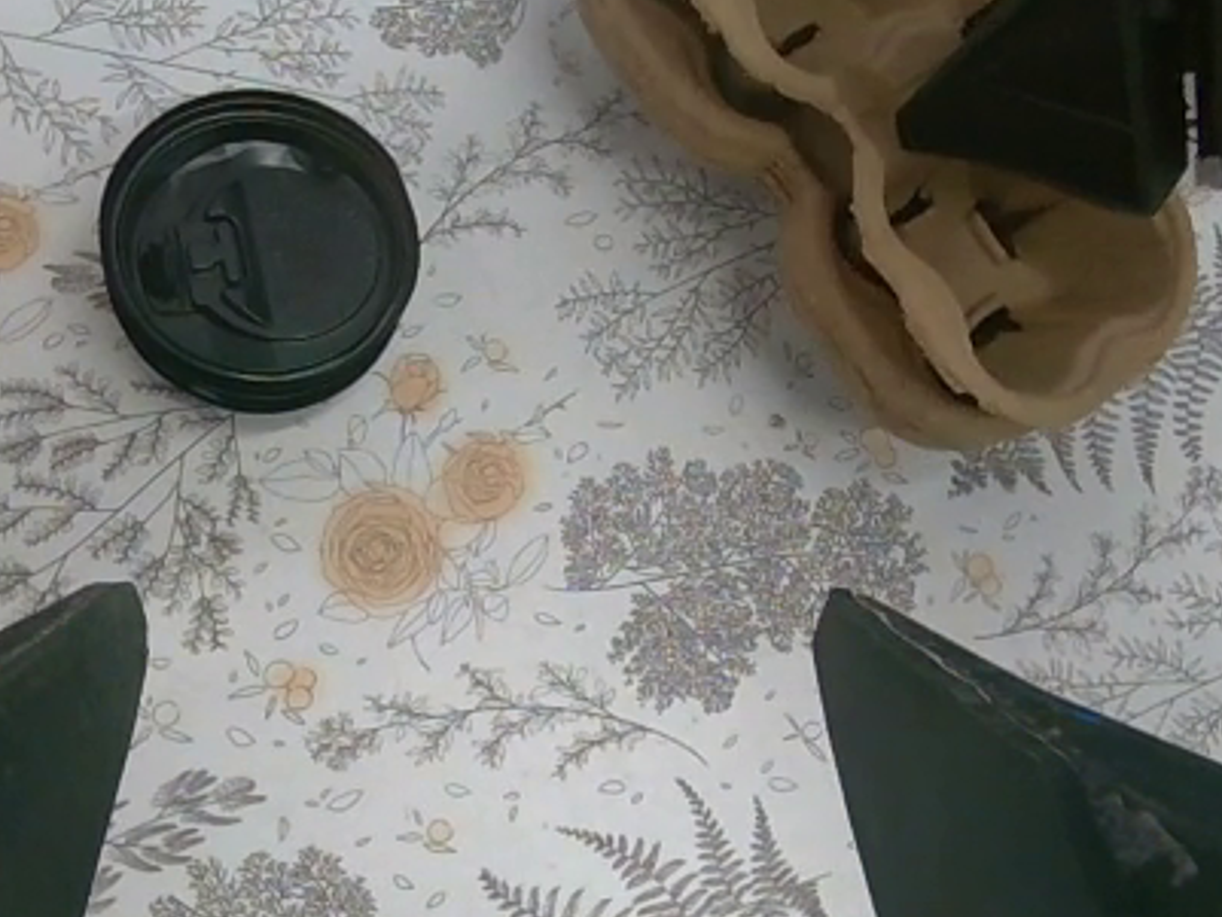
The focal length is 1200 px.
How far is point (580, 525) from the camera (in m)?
0.404
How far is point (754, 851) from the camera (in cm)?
40.2
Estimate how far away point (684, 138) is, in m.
0.370
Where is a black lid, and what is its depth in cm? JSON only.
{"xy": [260, 236], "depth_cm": 36.1}
